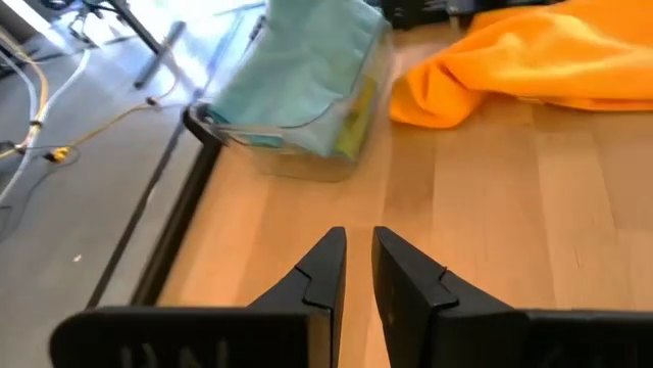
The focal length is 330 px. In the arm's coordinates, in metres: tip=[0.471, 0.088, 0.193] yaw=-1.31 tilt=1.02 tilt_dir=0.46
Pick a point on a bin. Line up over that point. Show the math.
Bin: pixel (295, 162)
Going straight down, the gripper lands at: (420, 352)
Gap right in the image ≈ -0.112 m
Gap up in the image ≈ 0.211 m
Image right, in the arm's axes = (cos(yaw), sin(yaw)) = (cos(-1.31), sin(-1.31)) = (0.258, -0.966)
Image up, in the arm's axes = (-sin(yaw), cos(yaw)) = (0.966, 0.258)
Move = gap right × image right + gap up × image up = -0.112 × (0.258, -0.966) + 0.211 × (0.966, 0.258) = (0.175, 0.163) m
New position = tip + move = (0.471, 0.088) + (0.175, 0.163) = (0.646, 0.251) m
Distance to move = √(0.175² + 0.163²) = 0.239 m
Lined up already (within 0.02 m)? 0.239 ≥ 0.02, so no
